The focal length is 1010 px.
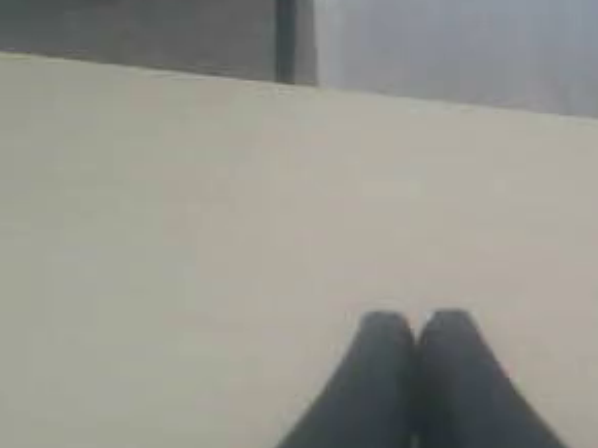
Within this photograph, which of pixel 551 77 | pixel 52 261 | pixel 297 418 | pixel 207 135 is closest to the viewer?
pixel 297 418

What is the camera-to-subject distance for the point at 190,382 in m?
0.441

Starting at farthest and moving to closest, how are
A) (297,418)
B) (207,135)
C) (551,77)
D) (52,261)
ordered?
(551,77) > (207,135) > (52,261) > (297,418)

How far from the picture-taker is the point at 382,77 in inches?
43.73

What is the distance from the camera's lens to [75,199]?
56.8 cm

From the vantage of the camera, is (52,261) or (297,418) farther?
(52,261)

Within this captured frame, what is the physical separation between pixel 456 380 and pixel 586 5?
104.6 cm

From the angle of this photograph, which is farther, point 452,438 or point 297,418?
point 297,418

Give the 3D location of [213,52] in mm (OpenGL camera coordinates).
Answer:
(-220, 441, -2630)

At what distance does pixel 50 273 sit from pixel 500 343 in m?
0.215

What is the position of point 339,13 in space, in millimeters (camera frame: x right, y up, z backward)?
(42, 226, -1079)

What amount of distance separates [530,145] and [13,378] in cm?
35.8

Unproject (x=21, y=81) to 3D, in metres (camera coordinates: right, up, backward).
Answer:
(-0.183, 0.096, -0.699)

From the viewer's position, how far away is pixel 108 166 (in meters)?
0.602

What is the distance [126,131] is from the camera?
2.109ft

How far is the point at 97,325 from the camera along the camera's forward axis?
0.472 m

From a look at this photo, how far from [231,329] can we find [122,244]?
91 mm

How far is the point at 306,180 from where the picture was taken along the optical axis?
1.960 ft

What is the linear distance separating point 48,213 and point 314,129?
7.19 inches

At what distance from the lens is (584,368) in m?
0.453

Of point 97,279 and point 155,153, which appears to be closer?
point 97,279

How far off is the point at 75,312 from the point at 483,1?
2.364 feet

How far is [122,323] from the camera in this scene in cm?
47.4
